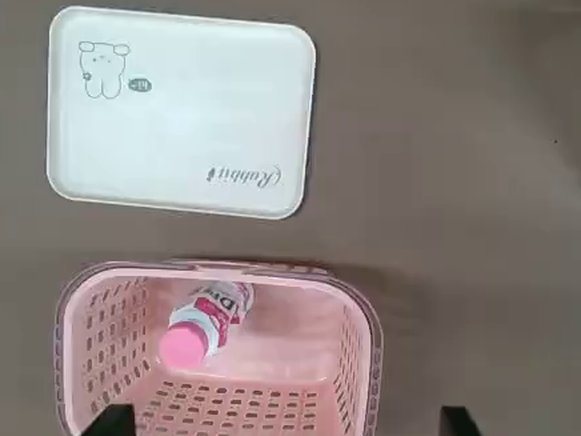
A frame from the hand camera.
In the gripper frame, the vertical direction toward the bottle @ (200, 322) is down.
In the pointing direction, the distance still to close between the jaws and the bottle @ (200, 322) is 12 in.
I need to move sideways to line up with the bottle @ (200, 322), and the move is 4 in to the left.
